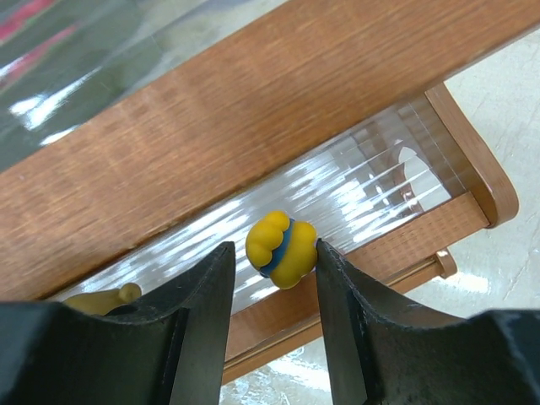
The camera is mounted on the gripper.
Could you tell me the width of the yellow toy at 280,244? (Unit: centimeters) Looks like 3.0 centimeters.
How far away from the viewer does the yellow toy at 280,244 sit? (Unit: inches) Roughly 5.3 inches from the viewpoint.
